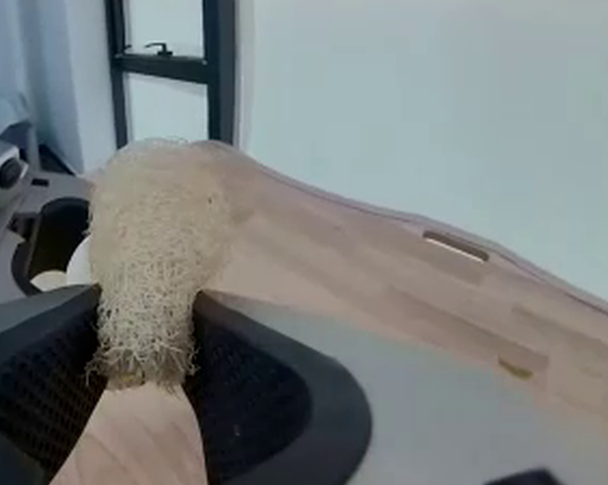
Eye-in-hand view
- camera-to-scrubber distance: 9.3 cm
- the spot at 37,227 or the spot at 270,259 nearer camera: the spot at 37,227
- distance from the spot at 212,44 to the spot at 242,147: 44.4 cm
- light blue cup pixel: not in view
